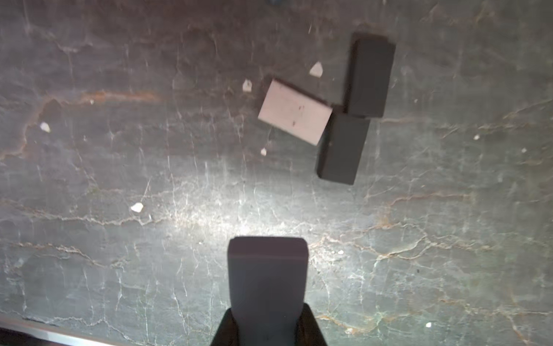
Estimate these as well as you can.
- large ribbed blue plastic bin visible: No
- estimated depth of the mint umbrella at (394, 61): Can't see any mint umbrella
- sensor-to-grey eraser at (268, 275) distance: 8 cm
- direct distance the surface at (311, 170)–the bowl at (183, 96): No bowl visible
